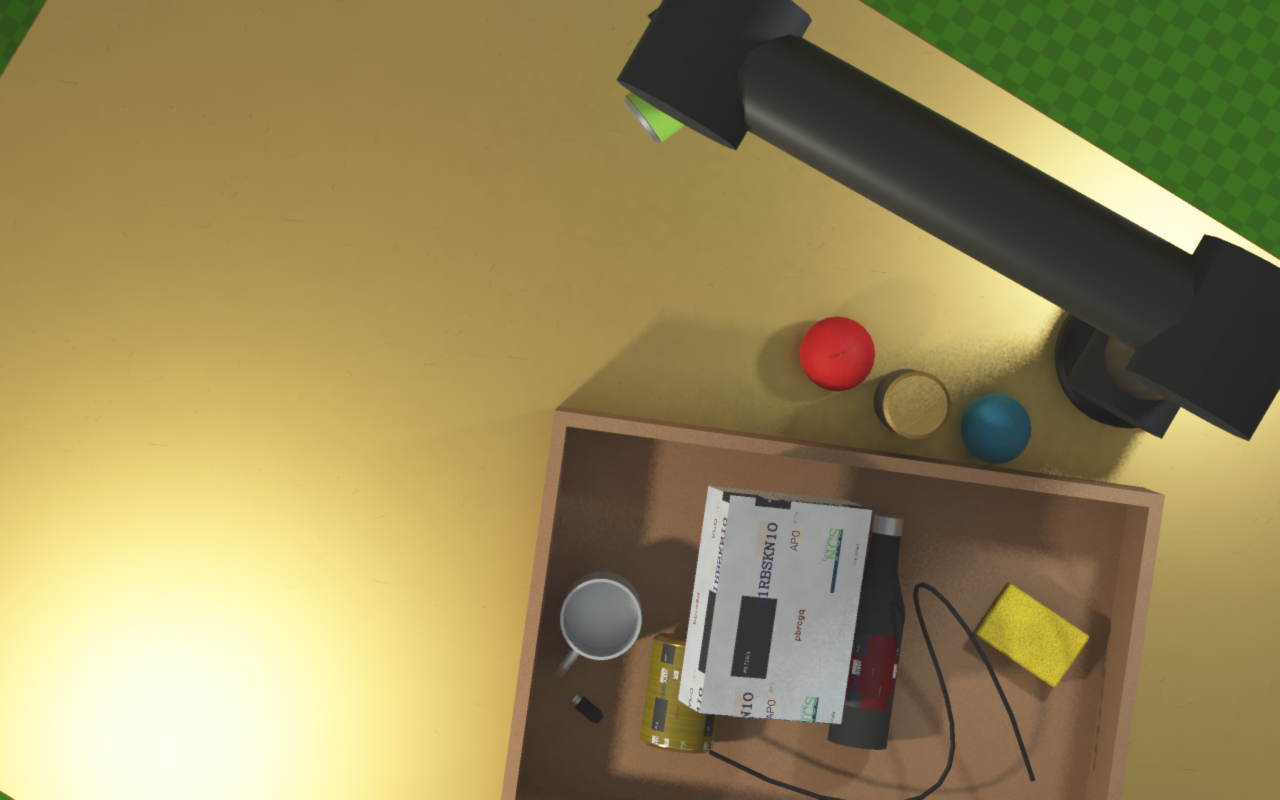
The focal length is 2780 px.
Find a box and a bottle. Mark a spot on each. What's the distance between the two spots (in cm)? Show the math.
Box: at (774, 605), depth ≈ 265.5 cm
Bottle: at (874, 644), depth ≈ 276.5 cm
Gap in the image plane ≈ 11.5 cm
Depth gap = 276.5 − 265.5 = 11.0 cm
Distance = √(gap in the image plane² + depth gap²) = √(11.5² + 11.0²) = 15.9 cm
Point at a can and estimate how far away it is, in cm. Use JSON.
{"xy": [665, 707], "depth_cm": 275.7}
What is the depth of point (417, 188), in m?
2.814
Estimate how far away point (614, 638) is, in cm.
282.2
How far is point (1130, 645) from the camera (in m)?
2.708
